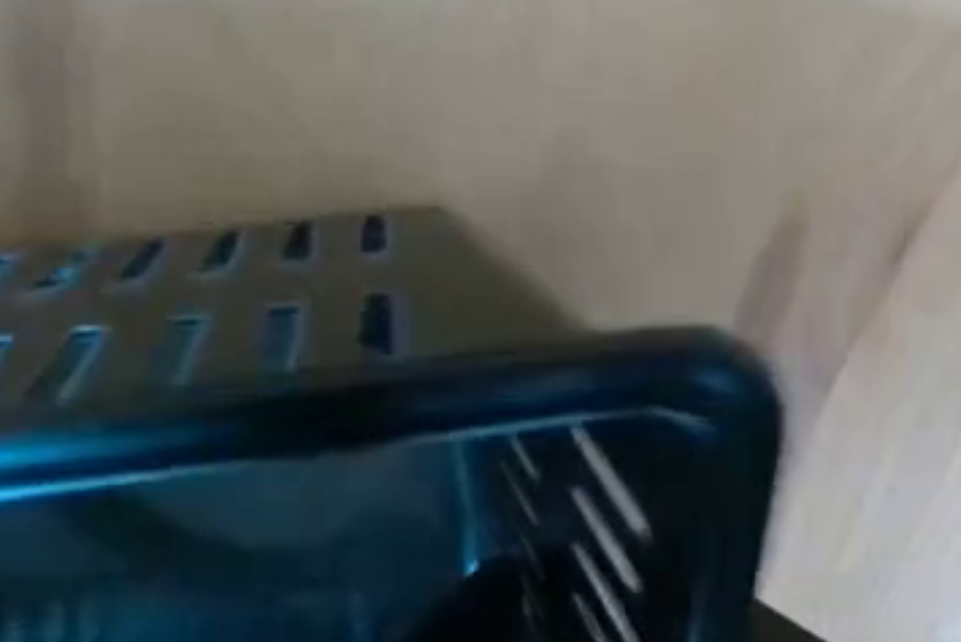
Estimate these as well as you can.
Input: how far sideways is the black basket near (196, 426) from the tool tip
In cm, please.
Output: left: 2.9
